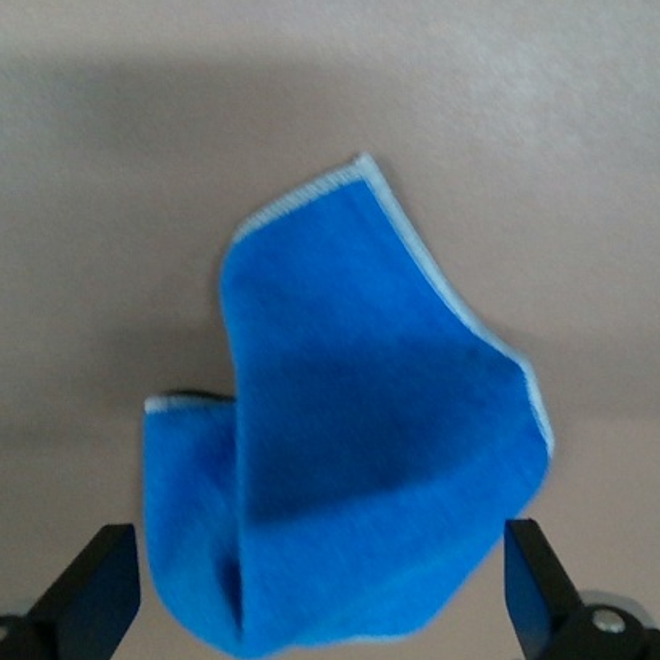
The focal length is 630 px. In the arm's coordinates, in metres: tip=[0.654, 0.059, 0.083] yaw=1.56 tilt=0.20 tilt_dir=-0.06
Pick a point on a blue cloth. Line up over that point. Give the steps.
Blue cloth: at (322, 506)
Where the gripper would land: (332, 431)
Gap right in the image ≈ -0.003 m
Gap up in the image ≈ -0.020 m
Image right, in the arm's axes = (cos(yaw), sin(yaw)) = (cos(1.56), sin(1.56)) = (0.011, 1.000)
Image up, in the arm's axes = (-sin(yaw), cos(yaw)) = (-1.000, 0.011)
Move = gap right × image right + gap up × image up = -0.003 × (0.011, 1.000) + (-0.020) × (-1.000, 0.011) = (0.020, -0.003) m
Goal = tip + move = (0.654, 0.059) + (0.020, -0.003) = (0.674, 0.056) m
Distance to move = √(0.020² + (-0.003)²) = 0.02022 m
Lined up before the move (within 0.02 m)? 0.02022 ≥ 0.02, so no
